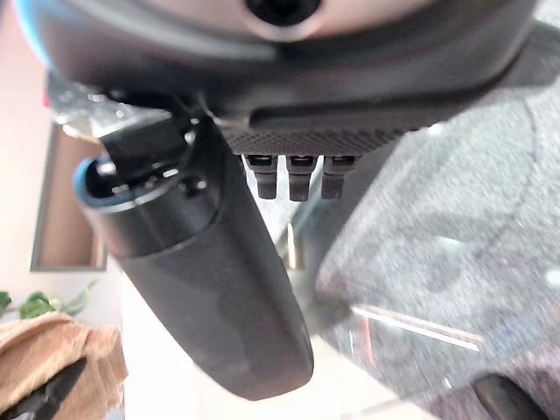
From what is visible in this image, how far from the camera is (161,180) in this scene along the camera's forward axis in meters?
0.072

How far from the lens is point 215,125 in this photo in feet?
0.222

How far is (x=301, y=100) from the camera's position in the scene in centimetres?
5.5

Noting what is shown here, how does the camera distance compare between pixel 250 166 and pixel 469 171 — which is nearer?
pixel 250 166

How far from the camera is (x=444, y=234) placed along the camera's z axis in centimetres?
55.2

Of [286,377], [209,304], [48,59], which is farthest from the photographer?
[286,377]

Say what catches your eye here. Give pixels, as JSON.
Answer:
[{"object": "cloth", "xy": [61, 359]}]

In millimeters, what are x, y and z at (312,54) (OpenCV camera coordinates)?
(6, -30, 48)

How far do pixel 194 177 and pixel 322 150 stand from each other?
0.132 feet

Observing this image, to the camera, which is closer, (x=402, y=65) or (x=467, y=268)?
(x=402, y=65)

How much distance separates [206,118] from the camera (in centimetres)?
6.8

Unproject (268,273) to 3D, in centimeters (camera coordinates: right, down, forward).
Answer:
(-0.4, 2.4, 11.3)

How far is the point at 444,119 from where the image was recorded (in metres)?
0.062

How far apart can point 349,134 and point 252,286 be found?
69mm

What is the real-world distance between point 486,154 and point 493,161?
0.019 metres

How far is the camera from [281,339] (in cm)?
12.8

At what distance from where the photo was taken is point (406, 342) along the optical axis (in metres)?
0.567
